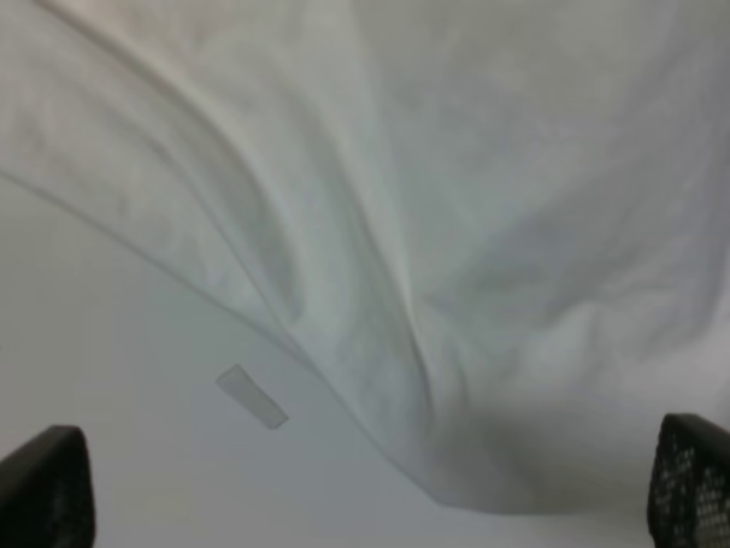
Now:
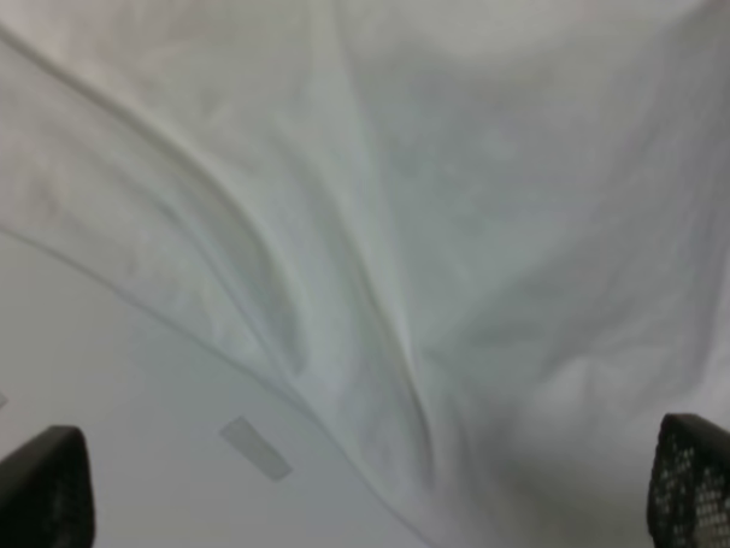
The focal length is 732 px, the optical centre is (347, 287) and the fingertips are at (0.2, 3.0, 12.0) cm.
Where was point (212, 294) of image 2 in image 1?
[206, 238]
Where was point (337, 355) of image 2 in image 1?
[336, 302]
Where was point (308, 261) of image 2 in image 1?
[306, 204]
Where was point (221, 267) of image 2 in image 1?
[215, 210]
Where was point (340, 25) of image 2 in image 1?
out of view
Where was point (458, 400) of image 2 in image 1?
[458, 347]
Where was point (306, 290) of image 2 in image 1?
[303, 234]
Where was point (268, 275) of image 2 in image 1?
[264, 218]
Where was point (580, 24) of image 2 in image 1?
out of view
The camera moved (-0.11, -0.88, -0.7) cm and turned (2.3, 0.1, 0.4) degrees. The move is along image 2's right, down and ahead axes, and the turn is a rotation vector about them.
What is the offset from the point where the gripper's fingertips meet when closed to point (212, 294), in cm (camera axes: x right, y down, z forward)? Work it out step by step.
Same point in image 1: (206, 238)
Lens distortion: small
With the camera's turn undone = (206, 238) rotated by (-2.3, -0.1, -0.4) degrees = (205, 268)
Shift in y = 268 - 294 = -26 px
Pixels from centre = 268 - 287 = -19 px
Depth = (focal length × move down - pixels from centre × move ahead) / shift = (732 × (-0.88) - (-19) × (-0.7)) / (-26) = (-644.16 - 13.3) / (-26) = -657.46 / (-26) = 25.3 cm
Right of the camera = (x - centre x) × depth / focal length = (212 - 347) × 25.3 / 732 = -4.7 cm
Down from the camera = (y - centre y) × depth / focal length = (294 - 287) × 25.3 / 732 = 0.2 cm
From the fingertips = (right, down, depth) - fingertips = (-4.7, 0.2, 25.3) - (0.2, 3.0, 12.0) = (-4.9, -2.8, 13.3) cm
Between the fingers? no
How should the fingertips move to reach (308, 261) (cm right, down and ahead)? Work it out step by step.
Same point in image 1: (306, 204)
Lens distortion: small
With the camera's turn undone = (306, 204) rotated by (-2.3, -0.1, -0.4) degrees = (304, 234)
Shift in y = 234 - 261 = -27 px
Pixels from centre = 234 - 287 = -53 px
Depth = (focal length × move down - pixels from centre × move ahead) / shift = (732 × (-0.88) - (-53) × (-0.7)) / (-27) = (-644.16 - 37.1) / (-27) = -681.26 / (-27) = 25.2 cm
Right of the camera = (x - centre x) × depth / focal length = (308 - 347) × 25.2 / 732 = -1.3 cm
Down from the camera = (y - centre y) × depth / focal length = (261 - 287) × 25.2 / 732 = -0.9 cm
From the fingertips = (right, down, depth) - fingertips = (-1.3, -0.9, 25.2) - (0.2, 3.0, 12.0) = (-1.5, -3.9, 13.2) cm
Between the fingers? no
